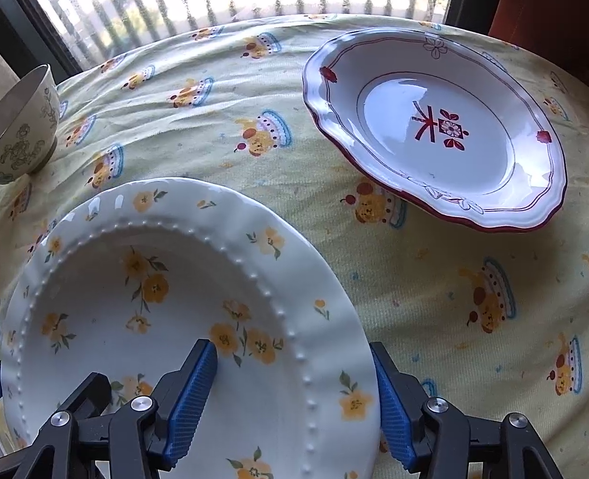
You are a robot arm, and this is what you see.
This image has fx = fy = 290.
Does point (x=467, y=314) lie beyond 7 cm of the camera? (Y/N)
Y.
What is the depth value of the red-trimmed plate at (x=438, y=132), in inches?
6.5
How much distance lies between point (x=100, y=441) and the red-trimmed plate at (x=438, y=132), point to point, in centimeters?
22.3
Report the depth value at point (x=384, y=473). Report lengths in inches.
3.9
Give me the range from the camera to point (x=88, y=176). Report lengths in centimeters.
17.8
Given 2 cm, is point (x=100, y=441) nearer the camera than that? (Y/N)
N.
